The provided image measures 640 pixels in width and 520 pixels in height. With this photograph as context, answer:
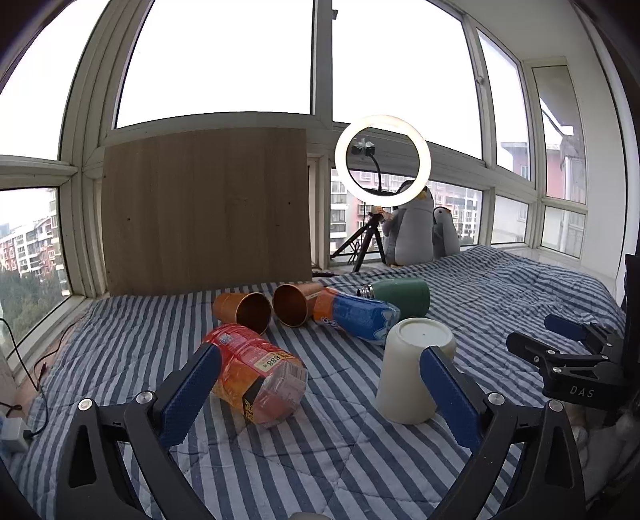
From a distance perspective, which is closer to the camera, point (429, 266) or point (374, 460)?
point (374, 460)

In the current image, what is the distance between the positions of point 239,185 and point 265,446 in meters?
0.540

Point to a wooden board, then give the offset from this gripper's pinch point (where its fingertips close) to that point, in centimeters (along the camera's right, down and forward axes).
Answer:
(204, 212), offset (-27.8, -17.9, 39.6)

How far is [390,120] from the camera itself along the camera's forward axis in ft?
1.678

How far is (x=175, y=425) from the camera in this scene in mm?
62

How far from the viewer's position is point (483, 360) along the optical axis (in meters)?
0.294

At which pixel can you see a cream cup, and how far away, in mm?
(407,368), 200 mm

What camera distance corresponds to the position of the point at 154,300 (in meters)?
0.457

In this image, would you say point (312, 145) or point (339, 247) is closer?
point (312, 145)

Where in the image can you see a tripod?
[367, 238]

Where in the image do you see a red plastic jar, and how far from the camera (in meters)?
(256,376), 0.193 meters

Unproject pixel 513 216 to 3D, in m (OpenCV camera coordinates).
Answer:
(1.256, -0.370, 1.224)

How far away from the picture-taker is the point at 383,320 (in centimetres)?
33.5

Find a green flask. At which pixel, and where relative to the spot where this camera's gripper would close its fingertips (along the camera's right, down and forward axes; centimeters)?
(399,296), offset (13.4, 0.5, 27.6)

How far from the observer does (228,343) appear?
22.3 cm

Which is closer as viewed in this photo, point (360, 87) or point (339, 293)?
point (339, 293)

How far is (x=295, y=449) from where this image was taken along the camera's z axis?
18.7 centimetres

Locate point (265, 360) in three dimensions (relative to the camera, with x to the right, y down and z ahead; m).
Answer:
(-0.050, 0.078, 0.207)

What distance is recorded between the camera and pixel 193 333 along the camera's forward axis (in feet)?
1.223

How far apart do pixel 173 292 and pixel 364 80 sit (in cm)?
88.4

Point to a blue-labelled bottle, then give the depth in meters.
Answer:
(355, 316), 0.356 meters

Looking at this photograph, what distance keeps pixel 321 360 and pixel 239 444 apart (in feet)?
0.549

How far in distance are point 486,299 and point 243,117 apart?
0.770m
